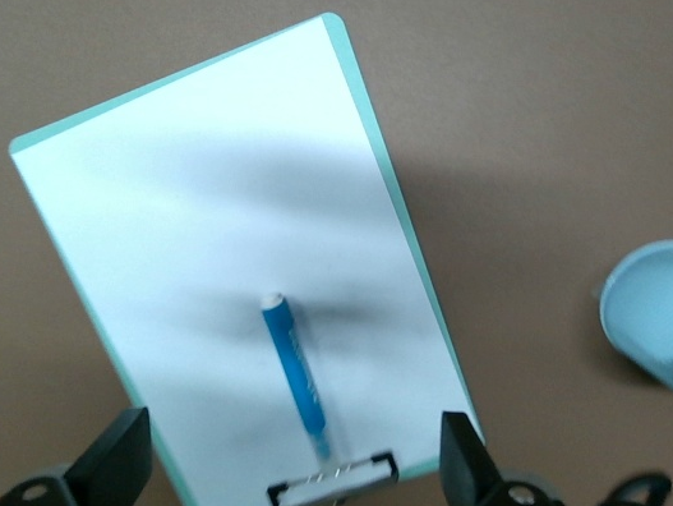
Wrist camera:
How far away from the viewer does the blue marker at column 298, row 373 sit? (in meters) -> 0.325 m.
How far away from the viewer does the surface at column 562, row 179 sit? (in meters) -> 0.306 m.
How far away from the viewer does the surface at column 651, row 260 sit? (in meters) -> 0.308 m.
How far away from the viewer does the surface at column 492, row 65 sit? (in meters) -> 0.292 m.
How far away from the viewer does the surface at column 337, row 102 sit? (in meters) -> 0.296 m.
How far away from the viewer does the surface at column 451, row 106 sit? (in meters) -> 0.297 m.
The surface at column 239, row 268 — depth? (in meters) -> Around 0.321 m.
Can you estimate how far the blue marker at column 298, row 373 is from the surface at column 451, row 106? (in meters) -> I get 0.194 m.
